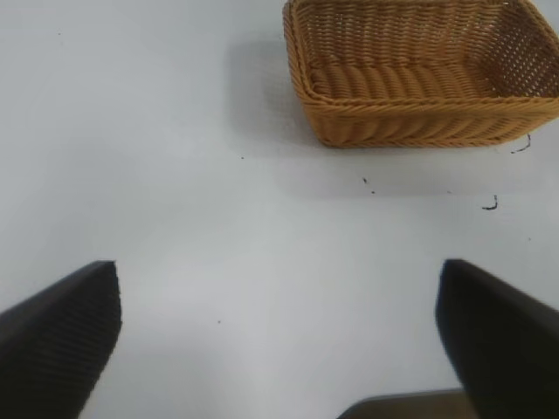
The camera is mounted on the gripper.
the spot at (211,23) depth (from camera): 19.8 inches
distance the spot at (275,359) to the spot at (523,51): 14.0 inches
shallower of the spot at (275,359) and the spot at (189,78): the spot at (275,359)
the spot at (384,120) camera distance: 13.9 inches
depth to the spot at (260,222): 14.0 inches
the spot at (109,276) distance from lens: 4.7 inches
